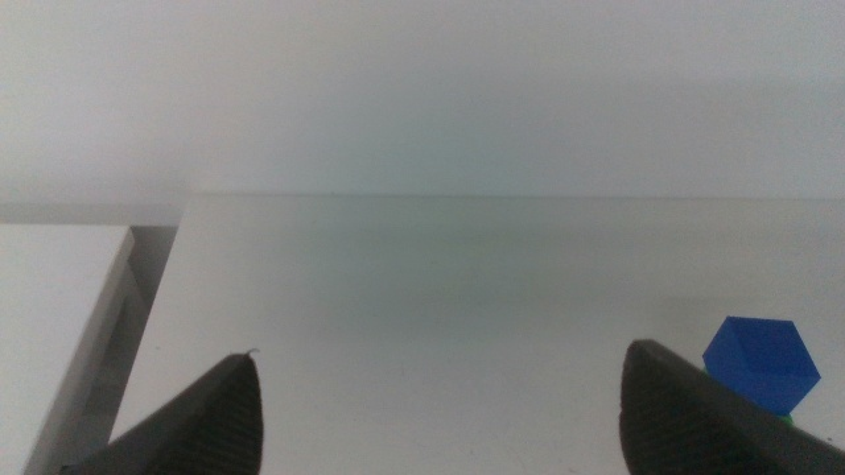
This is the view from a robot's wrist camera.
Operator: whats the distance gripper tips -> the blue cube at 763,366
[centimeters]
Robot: About 38.2 cm.
